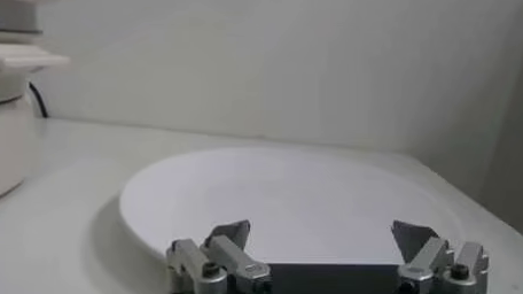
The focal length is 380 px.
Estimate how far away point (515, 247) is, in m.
0.388
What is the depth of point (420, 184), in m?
0.553
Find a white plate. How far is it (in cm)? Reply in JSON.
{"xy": [321, 202], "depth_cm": 41.6}
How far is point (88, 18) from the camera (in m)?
0.587
